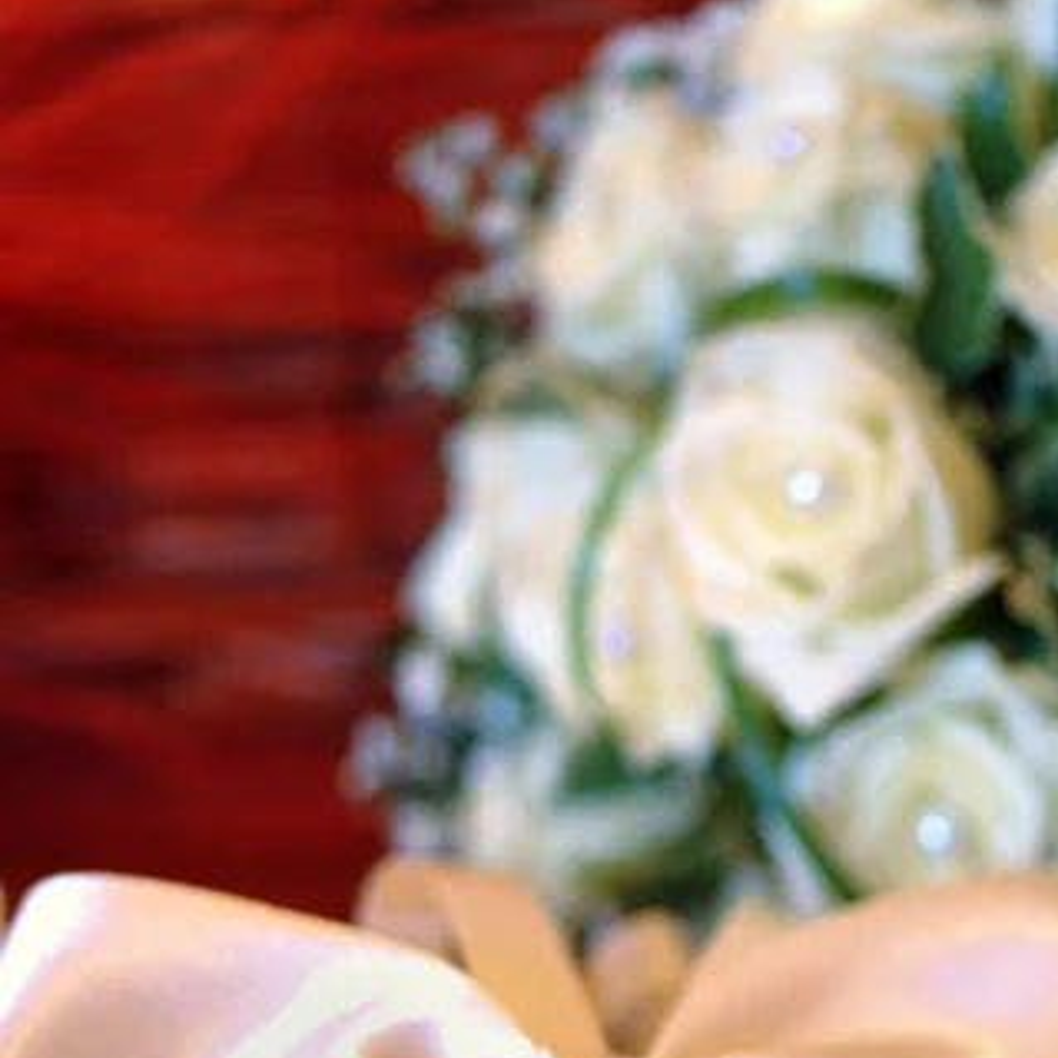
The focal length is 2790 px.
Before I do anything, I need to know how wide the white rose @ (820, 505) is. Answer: About 2.3 inches.
